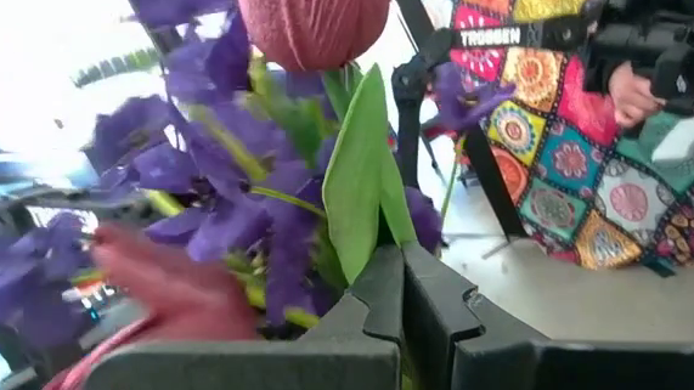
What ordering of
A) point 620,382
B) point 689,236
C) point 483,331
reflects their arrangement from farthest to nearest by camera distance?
point 689,236 > point 483,331 > point 620,382

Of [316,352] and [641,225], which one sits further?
[641,225]

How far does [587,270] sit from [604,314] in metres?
0.371

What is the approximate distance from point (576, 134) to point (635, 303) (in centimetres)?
75.3

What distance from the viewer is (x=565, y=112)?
170.3 centimetres

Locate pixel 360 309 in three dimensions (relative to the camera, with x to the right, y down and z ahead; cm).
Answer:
(0.2, 2.0, 6.7)

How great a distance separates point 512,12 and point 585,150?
2.250 ft

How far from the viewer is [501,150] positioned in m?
2.097

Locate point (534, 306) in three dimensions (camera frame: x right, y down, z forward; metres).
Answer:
(0.908, 0.543, 1.855)

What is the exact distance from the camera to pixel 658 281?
1.588m

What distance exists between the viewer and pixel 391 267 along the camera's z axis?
3.36 inches

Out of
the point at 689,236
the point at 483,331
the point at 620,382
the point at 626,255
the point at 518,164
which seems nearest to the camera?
the point at 620,382

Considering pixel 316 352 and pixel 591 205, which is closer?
pixel 316 352

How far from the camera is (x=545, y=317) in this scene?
174.4 cm

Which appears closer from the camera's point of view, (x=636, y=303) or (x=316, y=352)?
(x=316, y=352)

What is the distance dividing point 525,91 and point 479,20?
0.399 m

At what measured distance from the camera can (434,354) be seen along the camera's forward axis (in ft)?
0.237

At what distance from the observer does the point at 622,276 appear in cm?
172.7

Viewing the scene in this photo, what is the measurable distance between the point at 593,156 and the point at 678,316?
706mm

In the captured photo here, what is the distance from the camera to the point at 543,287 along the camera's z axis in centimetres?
195.6

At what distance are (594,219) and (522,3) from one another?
104.3 cm

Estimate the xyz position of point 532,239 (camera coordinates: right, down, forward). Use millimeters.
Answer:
(1057, 256, 2178)

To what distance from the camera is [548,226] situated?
205.3cm
